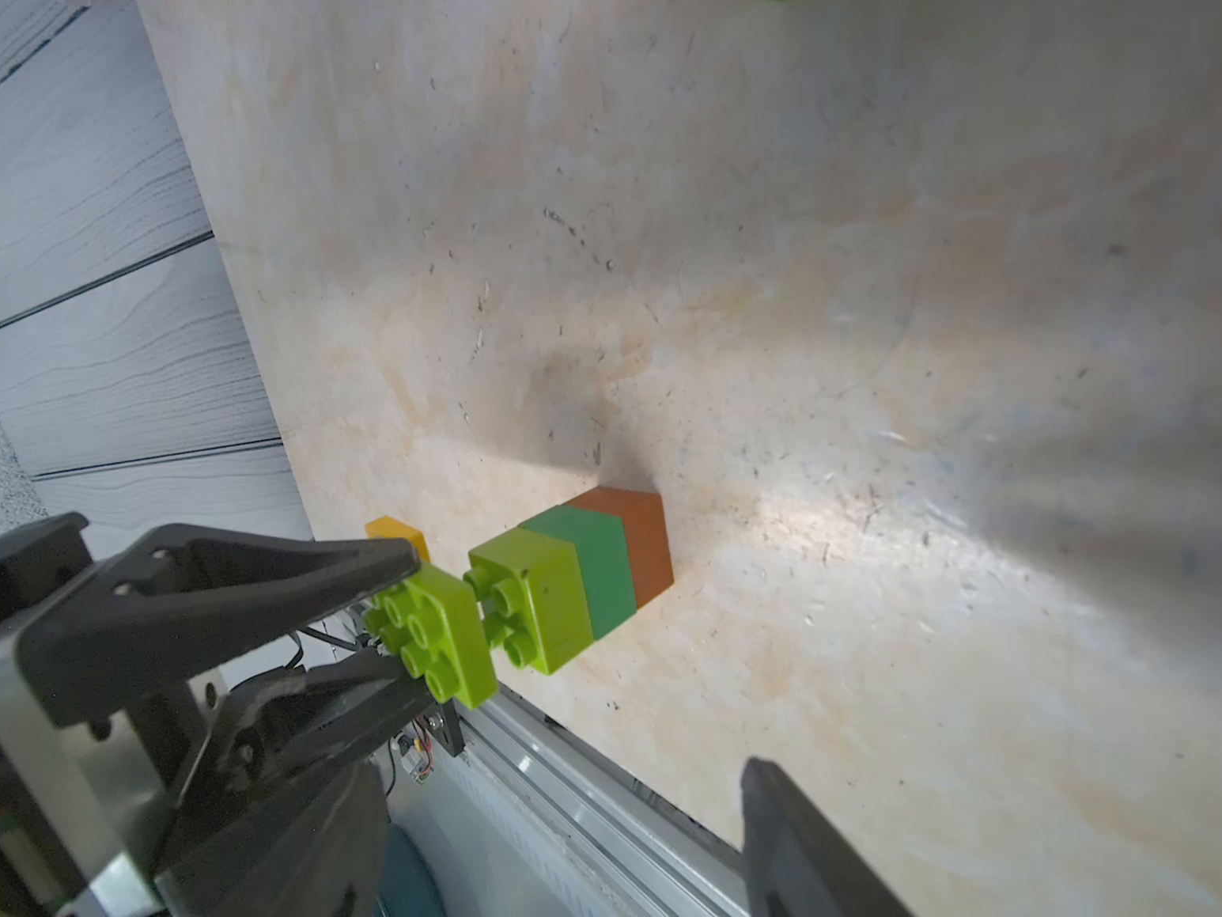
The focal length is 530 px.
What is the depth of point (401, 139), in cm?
22.6
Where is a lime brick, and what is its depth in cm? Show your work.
Pixel: (424, 618)
Endpoints: (398, 584), (495, 691)
Apparent size = √((495 - 398)² + (691 - 584)²) = 144 px
Physical size ≈ 3.7 cm
Depth = focal length · physical size / apparent size = 530 · 3.7 / 144 = 13.6 cm
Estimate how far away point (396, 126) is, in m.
0.225
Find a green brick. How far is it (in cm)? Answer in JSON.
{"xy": [523, 566], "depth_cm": 14.6}
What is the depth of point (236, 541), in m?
0.155
